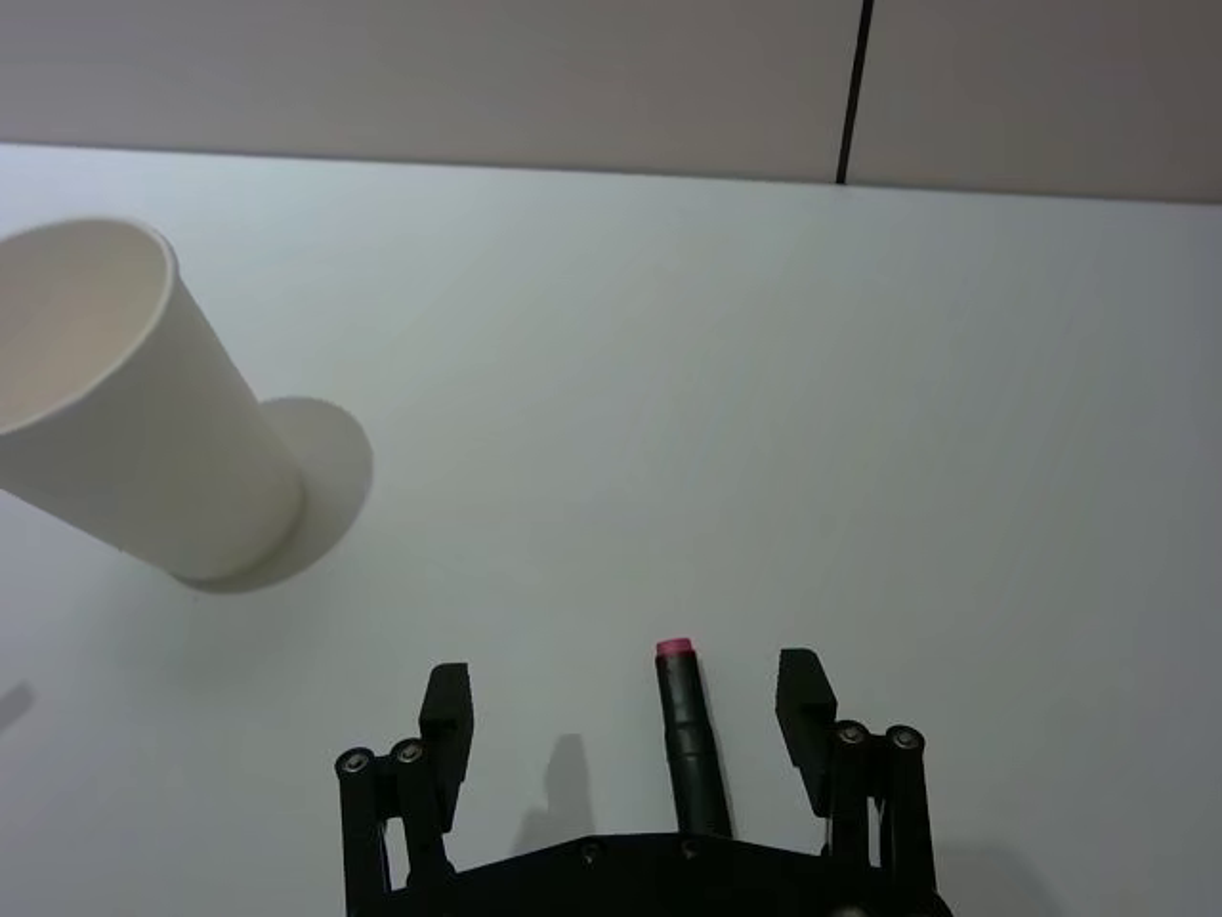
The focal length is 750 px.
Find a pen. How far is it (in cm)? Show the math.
Pixel: (688, 734)
Opposite edges: (665, 746), (714, 737)
Size in the image = √((714 - 665)² + (746 - 737)²) = 50 px
Actual size ≈ 1.6 cm
Distance = focal length · actual size / size in the image = 750 · 1.6 / 50 = 24.0 cm
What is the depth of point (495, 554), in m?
0.298
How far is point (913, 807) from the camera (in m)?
0.131
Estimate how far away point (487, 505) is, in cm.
31.1
